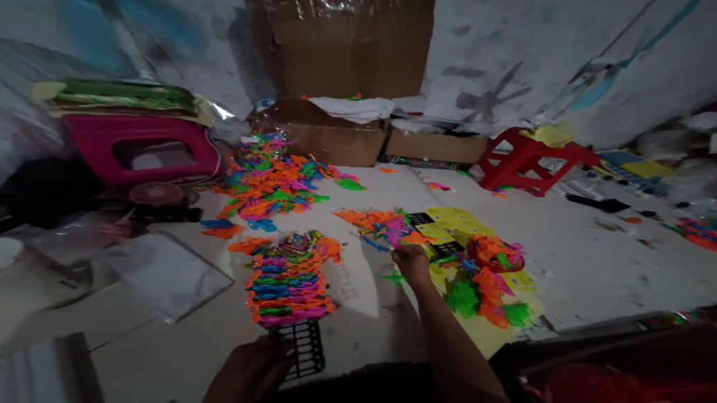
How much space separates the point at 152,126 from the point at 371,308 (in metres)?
0.78

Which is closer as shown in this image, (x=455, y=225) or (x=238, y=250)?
(x=238, y=250)

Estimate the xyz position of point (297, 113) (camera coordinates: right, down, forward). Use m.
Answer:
(-0.192, -0.367, 0.712)

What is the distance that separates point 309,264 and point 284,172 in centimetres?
44.5

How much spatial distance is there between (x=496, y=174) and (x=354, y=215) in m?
0.77

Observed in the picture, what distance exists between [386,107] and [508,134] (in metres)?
0.59

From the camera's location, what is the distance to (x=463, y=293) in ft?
1.58

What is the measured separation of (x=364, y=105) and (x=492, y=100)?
33.87 inches

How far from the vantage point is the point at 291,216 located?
0.65 m

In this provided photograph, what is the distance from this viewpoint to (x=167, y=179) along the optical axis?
0.64m

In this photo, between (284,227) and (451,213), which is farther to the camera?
(451,213)

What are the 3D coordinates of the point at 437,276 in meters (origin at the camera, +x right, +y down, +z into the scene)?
(0.194, 0.243, 0.533)

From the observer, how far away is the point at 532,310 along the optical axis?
49.0 centimetres

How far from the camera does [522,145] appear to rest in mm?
905

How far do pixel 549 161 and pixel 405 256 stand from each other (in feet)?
5.08

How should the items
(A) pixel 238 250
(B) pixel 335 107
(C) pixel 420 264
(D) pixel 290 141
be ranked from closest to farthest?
1. (C) pixel 420 264
2. (A) pixel 238 250
3. (B) pixel 335 107
4. (D) pixel 290 141

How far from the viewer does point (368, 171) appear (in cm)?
94.0

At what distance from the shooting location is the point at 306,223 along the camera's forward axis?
0.64 meters

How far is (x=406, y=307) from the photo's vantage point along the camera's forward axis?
0.46 metres

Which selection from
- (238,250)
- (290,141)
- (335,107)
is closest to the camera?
(238,250)

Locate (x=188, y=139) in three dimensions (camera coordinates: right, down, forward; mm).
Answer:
(-474, -226, 623)

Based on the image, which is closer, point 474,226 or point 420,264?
point 420,264

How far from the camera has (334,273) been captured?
1.653 ft
